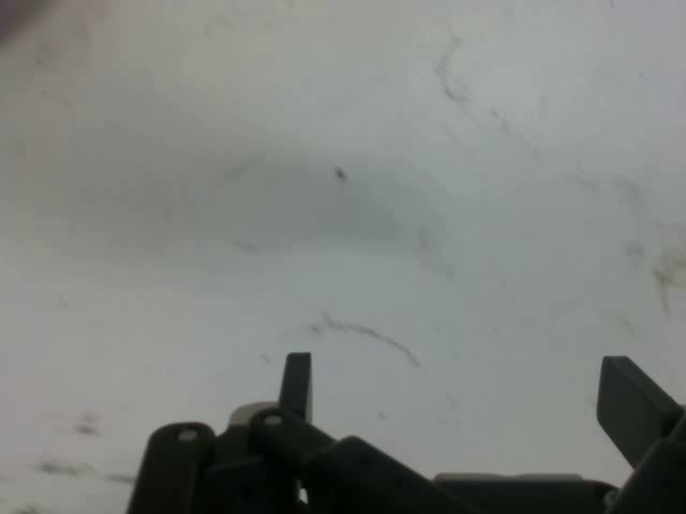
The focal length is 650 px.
Query: How far is point (420, 283) from me, looking through this camera?
Result: 31.4cm
Query: Depth reading at point (487, 441)?
Result: 31.4cm
Query: Point (607, 281) from point (195, 236), distance?
Result: 20.2cm
Query: Tell me the distance from the viewpoint to point (195, 236).
Result: 30.4cm
